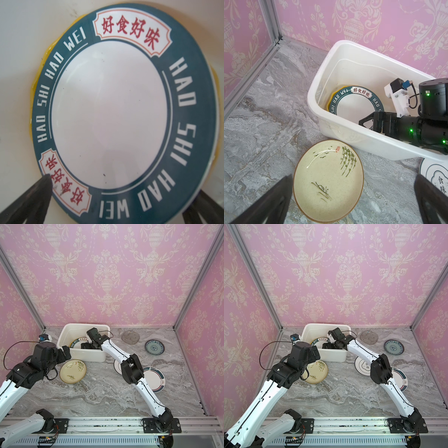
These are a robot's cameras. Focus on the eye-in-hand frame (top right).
> From the wrist camera view, how far is the cream plate at (328, 180) from the fingertips (metres)?
Around 0.28 m to the cream plate at (328, 180).
